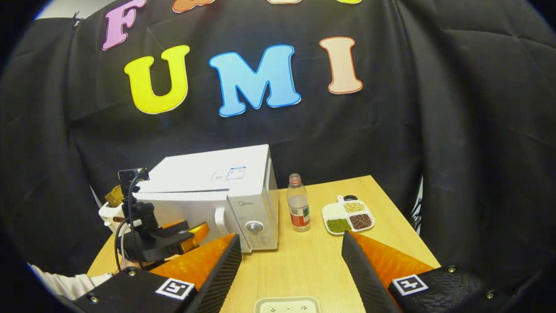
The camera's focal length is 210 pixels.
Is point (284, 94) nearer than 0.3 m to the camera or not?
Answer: No.
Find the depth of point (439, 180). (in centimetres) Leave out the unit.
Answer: 68
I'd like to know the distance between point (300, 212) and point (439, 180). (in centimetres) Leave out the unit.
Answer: 66
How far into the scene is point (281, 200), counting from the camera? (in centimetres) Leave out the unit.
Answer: 76
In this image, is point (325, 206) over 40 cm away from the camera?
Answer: Yes.
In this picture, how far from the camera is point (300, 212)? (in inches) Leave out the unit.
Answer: 22
